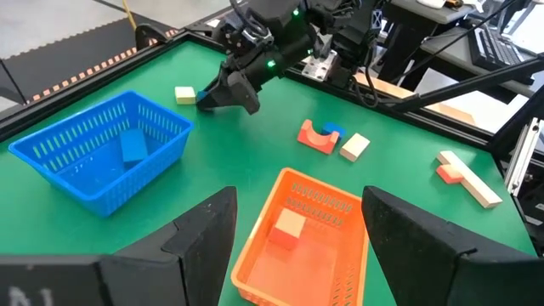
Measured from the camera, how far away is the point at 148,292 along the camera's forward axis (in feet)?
0.15

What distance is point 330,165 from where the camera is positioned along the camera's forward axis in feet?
1.44

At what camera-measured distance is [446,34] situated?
948mm

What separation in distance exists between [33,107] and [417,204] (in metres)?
0.56

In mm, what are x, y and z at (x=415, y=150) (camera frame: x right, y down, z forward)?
(267, -11, 520)

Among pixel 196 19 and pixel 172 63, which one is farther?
pixel 196 19

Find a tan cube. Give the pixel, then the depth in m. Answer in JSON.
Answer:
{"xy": [354, 146], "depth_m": 0.466}

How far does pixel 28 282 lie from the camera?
35 mm

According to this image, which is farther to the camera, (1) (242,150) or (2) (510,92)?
(2) (510,92)

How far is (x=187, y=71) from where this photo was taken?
0.54 metres

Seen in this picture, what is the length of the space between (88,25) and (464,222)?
9.636ft

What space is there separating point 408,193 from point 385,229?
385 millimetres

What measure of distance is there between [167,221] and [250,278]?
0.11 meters

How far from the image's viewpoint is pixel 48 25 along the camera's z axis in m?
2.19

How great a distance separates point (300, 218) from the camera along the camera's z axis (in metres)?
0.31

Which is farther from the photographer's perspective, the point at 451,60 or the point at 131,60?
the point at 451,60

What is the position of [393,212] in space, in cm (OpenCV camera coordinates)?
(3.6, 1.7, 8.3)

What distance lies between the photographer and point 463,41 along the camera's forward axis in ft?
3.03

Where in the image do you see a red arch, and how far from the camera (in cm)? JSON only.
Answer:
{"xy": [316, 135], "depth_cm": 46.1}
